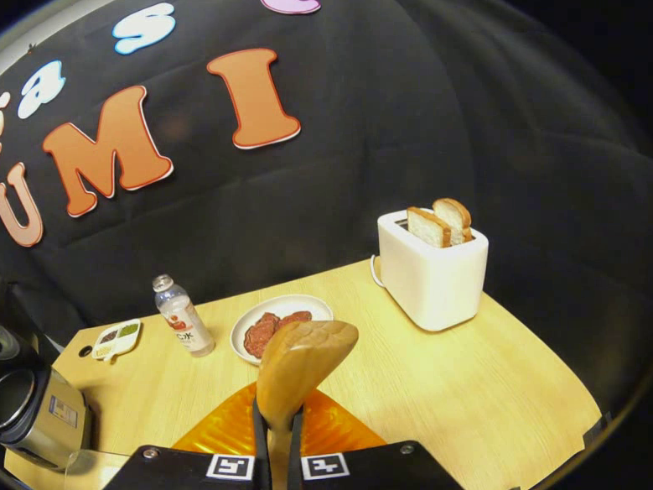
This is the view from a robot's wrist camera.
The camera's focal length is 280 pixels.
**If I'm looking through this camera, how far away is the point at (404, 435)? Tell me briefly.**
From where the picture was taken, the point at (404, 435) is about 23.7 centimetres away.

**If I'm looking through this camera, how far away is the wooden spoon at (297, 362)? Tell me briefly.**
From where the picture was taken, the wooden spoon at (297, 362) is about 8.9 centimetres away.

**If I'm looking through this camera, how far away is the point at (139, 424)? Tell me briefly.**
From where the picture was taken, the point at (139, 424) is about 27.0 centimetres away.

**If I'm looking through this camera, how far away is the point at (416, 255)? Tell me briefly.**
From where the picture was taken, the point at (416, 255) is about 37.7 centimetres away.

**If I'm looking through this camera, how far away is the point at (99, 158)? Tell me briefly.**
From where the picture was taken, the point at (99, 158) is about 47.3 centimetres away.

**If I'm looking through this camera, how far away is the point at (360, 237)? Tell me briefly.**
From where the picture was taken, the point at (360, 237) is about 72.5 centimetres away.

